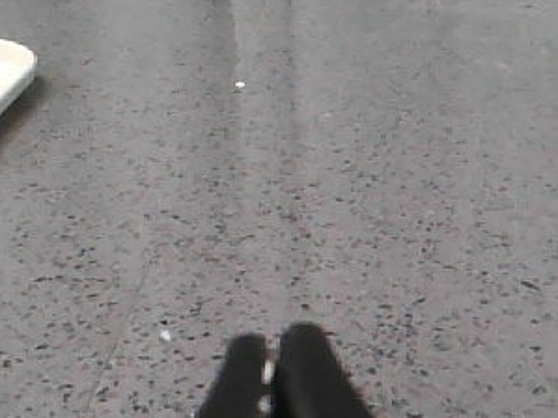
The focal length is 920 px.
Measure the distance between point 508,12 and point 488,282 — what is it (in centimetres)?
31.9

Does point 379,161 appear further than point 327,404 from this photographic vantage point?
Yes

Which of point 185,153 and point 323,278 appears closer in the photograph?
point 323,278

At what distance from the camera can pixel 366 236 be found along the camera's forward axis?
1.060 ft

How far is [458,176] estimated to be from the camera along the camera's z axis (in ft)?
1.207

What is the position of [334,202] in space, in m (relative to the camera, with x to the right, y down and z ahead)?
(0.021, -0.003, 0.344)

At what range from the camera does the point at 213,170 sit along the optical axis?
14.30 inches

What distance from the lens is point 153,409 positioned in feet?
0.792

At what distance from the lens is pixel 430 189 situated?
0.357 meters

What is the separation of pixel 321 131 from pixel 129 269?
0.134 meters

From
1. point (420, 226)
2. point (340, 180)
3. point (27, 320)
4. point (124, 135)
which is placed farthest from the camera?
point (124, 135)

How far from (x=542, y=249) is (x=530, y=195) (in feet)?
0.138

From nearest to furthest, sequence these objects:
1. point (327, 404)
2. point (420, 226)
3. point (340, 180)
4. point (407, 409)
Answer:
point (327, 404) → point (407, 409) → point (420, 226) → point (340, 180)

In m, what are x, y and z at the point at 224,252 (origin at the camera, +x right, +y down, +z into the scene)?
(-0.018, 0.015, 0.309)

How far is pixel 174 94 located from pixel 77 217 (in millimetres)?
123

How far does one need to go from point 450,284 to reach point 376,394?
62 mm

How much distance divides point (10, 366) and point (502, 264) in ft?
0.527

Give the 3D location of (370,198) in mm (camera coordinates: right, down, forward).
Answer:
(35, -4, 349)

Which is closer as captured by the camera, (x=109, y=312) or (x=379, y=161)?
(x=109, y=312)

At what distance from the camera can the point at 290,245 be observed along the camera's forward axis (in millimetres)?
316

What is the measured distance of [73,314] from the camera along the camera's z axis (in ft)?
0.905

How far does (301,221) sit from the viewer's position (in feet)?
1.084

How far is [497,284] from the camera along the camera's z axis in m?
0.300
